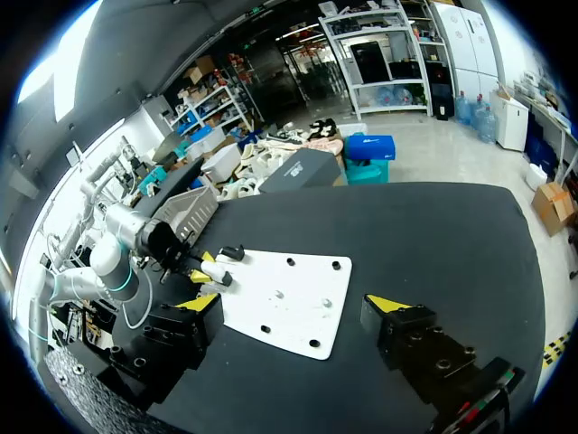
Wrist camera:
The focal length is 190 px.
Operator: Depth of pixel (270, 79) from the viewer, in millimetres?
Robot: Approximately 3342 mm
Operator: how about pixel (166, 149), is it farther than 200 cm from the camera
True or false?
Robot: True
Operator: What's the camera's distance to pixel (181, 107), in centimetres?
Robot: Approximately 326.6 cm
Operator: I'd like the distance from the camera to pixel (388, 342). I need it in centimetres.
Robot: Approximately 6.8 cm
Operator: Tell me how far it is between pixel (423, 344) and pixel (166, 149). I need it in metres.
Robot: Approximately 4.373 m
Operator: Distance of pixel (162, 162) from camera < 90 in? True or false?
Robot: False
